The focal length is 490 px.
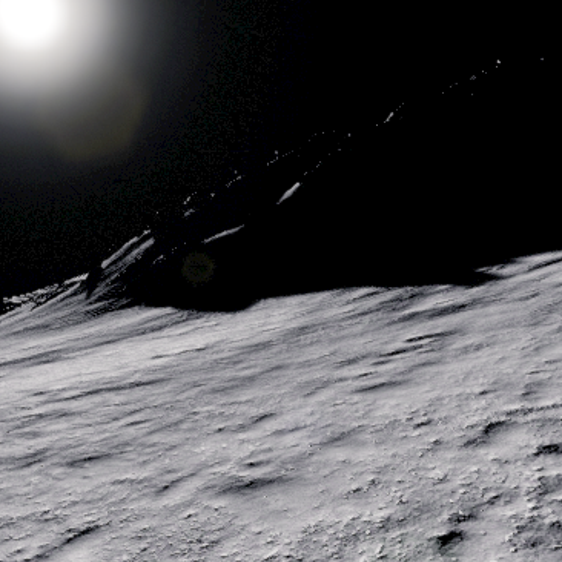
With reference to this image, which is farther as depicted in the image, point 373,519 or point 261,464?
point 261,464

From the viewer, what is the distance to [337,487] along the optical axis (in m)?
6.09

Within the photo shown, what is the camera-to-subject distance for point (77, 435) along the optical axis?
10669 mm

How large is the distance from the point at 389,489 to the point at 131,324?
103 feet

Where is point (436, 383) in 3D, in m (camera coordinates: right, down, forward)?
(2.95, 2.02, 9.50)

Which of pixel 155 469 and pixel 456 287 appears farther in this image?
pixel 456 287

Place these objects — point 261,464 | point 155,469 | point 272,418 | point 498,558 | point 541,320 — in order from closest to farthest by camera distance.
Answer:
point 498,558 → point 261,464 → point 155,469 → point 272,418 → point 541,320

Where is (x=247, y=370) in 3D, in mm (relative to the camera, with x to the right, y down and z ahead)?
(-976, 2634, 13783)

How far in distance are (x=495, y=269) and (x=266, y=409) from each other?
14088mm

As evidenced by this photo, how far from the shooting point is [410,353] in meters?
12.1

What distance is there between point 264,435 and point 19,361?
2517 centimetres

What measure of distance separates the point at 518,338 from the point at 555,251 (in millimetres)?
10653

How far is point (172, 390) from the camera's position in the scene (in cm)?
1319

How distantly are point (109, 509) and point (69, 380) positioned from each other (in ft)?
42.2

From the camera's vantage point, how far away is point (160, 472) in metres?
7.63

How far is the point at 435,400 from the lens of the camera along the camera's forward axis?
28.2 feet

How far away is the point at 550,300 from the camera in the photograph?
14136 mm

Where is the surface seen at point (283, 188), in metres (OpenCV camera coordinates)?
(0.02, -10.28, 58.55)

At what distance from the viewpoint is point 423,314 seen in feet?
53.1

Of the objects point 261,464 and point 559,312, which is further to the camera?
point 559,312

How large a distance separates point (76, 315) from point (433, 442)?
4743 cm

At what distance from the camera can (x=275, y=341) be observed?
682 inches

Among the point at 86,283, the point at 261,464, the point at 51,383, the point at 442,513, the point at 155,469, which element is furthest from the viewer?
the point at 86,283
